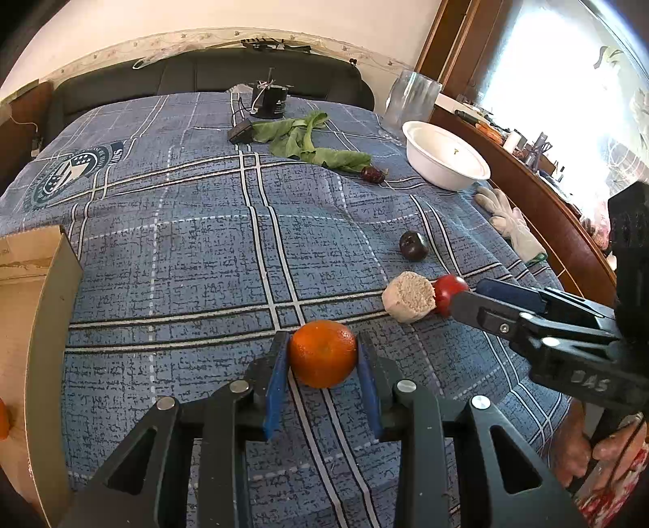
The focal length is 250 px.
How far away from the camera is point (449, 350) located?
0.149 metres

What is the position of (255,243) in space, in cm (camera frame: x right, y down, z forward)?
(-4.5, -2.0, 15.9)

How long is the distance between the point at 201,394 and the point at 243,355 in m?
0.030

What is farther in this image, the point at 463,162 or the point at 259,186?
the point at 463,162

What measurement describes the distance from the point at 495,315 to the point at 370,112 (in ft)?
1.724

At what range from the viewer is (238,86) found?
28.65 inches

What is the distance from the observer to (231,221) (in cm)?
16.1

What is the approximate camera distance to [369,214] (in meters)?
0.216

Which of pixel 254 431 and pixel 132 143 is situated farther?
pixel 132 143

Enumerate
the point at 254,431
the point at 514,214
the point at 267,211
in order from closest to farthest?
1. the point at 254,431
2. the point at 267,211
3. the point at 514,214

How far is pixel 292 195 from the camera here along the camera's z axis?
20.8 centimetres

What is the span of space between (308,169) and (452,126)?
88.2 centimetres

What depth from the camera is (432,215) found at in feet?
0.712

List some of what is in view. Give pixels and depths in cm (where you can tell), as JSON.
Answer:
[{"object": "white bowl", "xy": [446, 156], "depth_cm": 34.8}, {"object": "white glove", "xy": [508, 226], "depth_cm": 27.1}, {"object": "small dark red fruit", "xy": [372, 174], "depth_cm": 25.5}, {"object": "blue plaid cloth", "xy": [194, 252], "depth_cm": 14.4}, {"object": "cardboard box", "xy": [44, 308]}]

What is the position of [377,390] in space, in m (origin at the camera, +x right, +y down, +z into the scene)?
(0.018, 0.039, 0.075)

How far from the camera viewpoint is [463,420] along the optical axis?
61 mm

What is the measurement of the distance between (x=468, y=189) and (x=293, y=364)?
1.341 feet

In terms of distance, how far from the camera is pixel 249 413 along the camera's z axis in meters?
0.067
